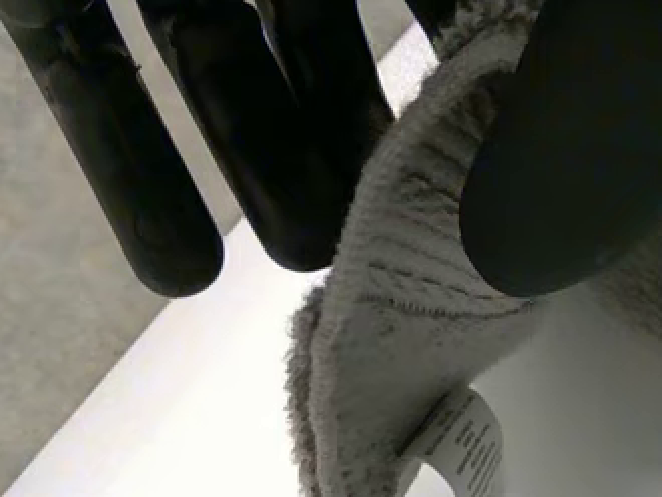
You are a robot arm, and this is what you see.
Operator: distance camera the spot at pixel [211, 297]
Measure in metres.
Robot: 0.613 m
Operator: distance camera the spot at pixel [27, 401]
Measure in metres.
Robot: 0.641 m
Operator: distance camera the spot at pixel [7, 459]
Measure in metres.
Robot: 0.640 m
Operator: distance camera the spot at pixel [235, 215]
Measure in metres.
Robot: 0.686 m
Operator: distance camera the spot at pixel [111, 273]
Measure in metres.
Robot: 0.654 m
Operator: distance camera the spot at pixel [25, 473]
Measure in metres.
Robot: 0.639 m
